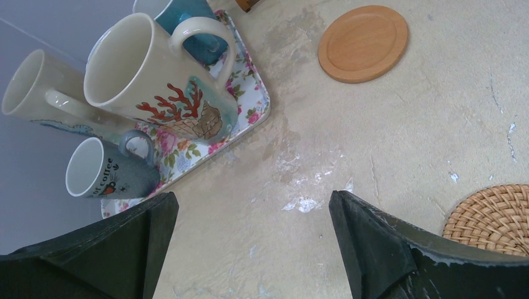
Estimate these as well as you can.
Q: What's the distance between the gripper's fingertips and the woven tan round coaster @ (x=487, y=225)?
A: roughly 16.7 cm
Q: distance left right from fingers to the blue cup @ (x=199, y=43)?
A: I'd say 7.8 cm left.
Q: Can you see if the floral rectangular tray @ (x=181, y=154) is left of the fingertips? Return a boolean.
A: True
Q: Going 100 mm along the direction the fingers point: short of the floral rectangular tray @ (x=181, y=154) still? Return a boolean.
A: True
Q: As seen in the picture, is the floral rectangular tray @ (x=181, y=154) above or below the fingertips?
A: The floral rectangular tray @ (x=181, y=154) appears above the fingertips in the picture.
